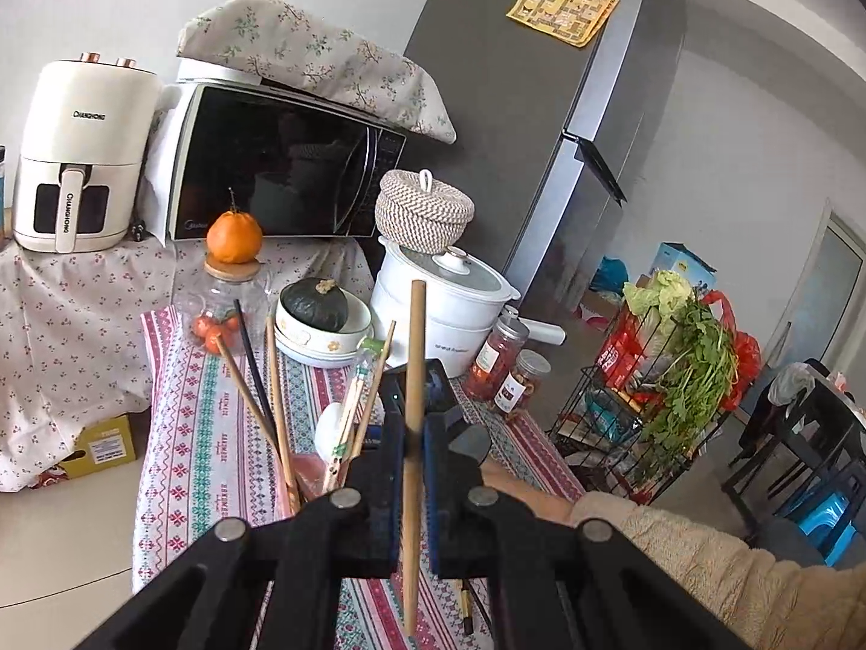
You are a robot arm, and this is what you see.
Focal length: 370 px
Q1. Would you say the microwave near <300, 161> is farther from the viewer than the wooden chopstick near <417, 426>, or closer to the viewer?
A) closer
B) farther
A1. B

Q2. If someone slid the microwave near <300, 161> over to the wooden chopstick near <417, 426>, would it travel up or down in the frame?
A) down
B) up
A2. A

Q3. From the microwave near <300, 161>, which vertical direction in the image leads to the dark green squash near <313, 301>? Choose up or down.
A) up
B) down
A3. B

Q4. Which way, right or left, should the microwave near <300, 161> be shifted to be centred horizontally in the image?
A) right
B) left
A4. A

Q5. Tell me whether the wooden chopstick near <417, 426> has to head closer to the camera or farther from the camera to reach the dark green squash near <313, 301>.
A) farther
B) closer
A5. A

